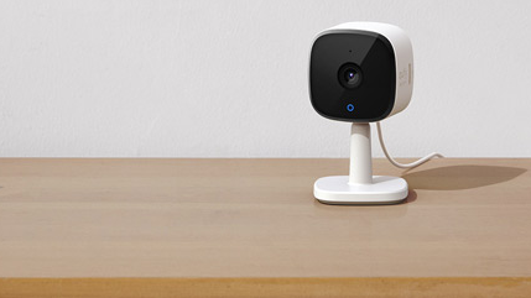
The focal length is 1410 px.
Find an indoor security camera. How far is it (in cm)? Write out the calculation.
Position in the image: (362, 100)
Endpoints: (360, 22), (364, 203)
Span in pixels = √((364 - 360)² + (203 - 22)²) = 181 px
True span ≈ 10.3 cm
Depth = focal length × true span / span in pixels = 1410 × 10.3 / 181 = 80.2 cm
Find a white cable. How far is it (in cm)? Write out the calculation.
Position in the image: (395, 162)
Endpoints: (376, 139), (443, 157)
Span in pixels = √((443 - 376)² + (157 - 139)²) = 69 px
True span ≈ 4.2 cm
Depth = focal length × true span / span in pixels = 1410 × 4.2 / 69 = 85.8 cm
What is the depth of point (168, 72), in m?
0.980
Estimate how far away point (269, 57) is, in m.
0.976
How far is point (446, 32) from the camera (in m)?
0.967
